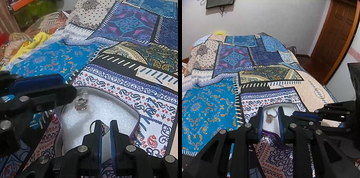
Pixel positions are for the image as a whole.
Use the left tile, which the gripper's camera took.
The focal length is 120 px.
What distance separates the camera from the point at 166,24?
1.245 ft

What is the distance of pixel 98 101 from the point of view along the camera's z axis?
0.509 feet

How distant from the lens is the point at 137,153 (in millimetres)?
66

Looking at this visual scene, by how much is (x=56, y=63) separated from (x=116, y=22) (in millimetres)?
301

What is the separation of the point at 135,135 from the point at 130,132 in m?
0.031

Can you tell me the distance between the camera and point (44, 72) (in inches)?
9.88

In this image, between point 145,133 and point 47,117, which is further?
point 47,117

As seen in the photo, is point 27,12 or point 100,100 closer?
point 100,100

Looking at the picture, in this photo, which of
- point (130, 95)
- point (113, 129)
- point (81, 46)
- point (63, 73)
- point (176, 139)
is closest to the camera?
point (113, 129)

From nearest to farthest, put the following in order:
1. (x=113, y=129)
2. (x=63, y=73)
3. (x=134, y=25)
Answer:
(x=113, y=129) → (x=63, y=73) → (x=134, y=25)

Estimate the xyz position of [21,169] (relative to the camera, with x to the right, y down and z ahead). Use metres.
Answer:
(-0.106, 0.118, 0.140)

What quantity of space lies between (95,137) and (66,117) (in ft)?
0.215

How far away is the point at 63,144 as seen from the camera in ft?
0.411

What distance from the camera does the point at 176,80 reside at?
16.9 cm

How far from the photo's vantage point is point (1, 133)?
0.164 feet

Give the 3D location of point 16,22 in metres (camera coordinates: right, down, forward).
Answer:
(-1.074, -0.949, 1.399)

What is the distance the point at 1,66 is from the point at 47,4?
1164 millimetres

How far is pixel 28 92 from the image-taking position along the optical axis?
8.9 cm

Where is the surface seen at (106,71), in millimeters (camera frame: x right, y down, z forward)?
(28, -29, 204)

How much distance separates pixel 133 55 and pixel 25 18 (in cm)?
164.9

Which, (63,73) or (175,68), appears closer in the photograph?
(175,68)

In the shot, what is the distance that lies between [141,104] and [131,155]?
0.357 ft

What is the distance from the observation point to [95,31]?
1.348ft
